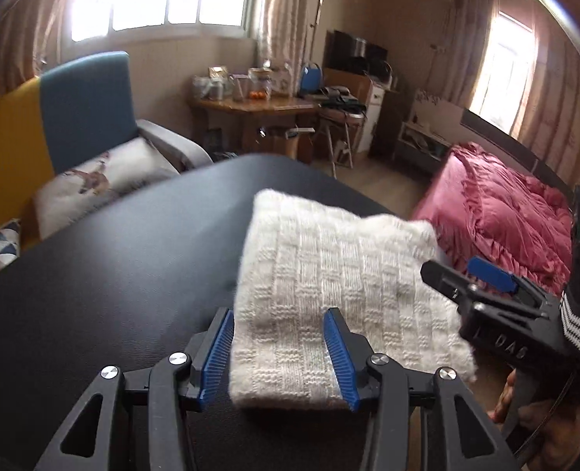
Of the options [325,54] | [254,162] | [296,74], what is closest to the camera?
[254,162]

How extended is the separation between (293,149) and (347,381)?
1.171 meters

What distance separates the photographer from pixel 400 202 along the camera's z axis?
60.66 inches

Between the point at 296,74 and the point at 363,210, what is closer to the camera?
the point at 363,210

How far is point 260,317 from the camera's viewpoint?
180 millimetres

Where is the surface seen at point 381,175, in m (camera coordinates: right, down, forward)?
(0.744, -0.491, 1.815)

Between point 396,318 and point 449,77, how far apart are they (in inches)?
102.95

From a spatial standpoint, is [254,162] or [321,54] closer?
[254,162]

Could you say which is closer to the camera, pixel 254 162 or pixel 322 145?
pixel 254 162

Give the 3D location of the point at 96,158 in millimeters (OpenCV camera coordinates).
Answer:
(-657, -278, 592)

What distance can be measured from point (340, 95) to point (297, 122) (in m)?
0.465

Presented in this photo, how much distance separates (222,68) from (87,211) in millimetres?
1024

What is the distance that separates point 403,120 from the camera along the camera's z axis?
6.627 feet

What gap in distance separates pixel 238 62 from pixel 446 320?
1.522 m

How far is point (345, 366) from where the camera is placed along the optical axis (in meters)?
0.076

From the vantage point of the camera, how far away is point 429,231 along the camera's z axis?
264mm

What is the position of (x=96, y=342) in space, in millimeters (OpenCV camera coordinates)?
(-225, 122, 192)

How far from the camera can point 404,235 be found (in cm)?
25.4

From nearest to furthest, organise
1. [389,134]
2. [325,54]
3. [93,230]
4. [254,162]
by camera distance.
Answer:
[93,230] < [254,162] < [325,54] < [389,134]

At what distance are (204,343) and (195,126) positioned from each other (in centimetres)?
134.8

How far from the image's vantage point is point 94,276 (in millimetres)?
254

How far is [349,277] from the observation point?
21.0cm

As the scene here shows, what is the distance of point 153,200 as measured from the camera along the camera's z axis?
396 millimetres
